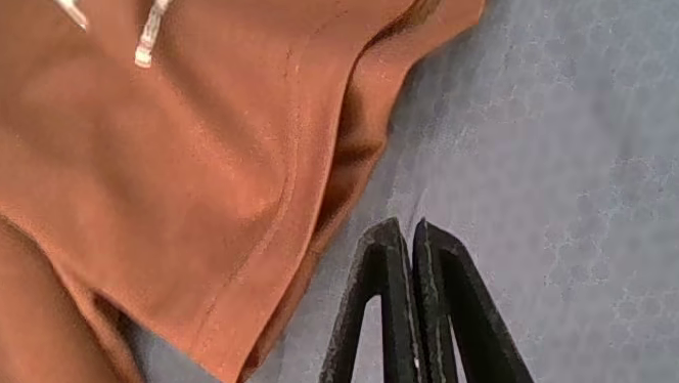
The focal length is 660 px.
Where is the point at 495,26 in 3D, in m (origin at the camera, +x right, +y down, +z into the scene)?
(0.055, -0.058, 0.241)

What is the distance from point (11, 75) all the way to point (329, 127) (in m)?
0.150

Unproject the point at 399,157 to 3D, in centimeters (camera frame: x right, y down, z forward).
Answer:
(2.2, -1.3, 25.6)

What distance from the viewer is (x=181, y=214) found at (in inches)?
10.42

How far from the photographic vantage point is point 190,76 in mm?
260

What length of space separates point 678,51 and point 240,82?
152mm

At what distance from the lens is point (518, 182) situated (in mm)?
238

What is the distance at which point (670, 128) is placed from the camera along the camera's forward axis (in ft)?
0.717

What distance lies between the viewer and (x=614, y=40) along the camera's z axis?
0.743 ft

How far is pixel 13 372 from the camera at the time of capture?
11.11 inches

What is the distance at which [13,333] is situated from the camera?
284 mm

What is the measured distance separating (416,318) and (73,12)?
23.1 centimetres

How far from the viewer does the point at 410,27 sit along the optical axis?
236mm

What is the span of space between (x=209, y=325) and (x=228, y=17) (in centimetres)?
11.8

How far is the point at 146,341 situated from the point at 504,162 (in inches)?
7.21

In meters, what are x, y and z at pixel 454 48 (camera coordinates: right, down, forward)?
(0.041, -0.051, 0.247)

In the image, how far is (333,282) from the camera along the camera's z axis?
0.264 metres

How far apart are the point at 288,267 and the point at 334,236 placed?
0.024 m
